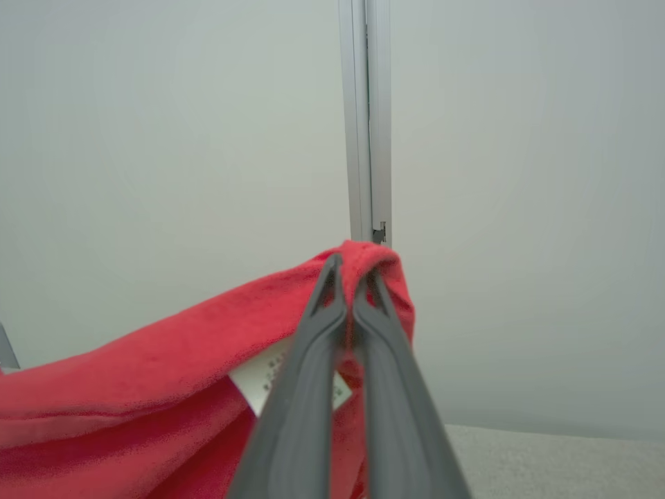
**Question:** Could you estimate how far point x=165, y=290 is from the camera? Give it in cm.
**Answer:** 70.9

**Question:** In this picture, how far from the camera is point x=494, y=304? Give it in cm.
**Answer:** 52.9

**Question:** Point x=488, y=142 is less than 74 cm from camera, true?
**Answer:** yes

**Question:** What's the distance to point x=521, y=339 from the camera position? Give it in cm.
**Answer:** 53.4

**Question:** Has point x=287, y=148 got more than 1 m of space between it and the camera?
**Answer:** no

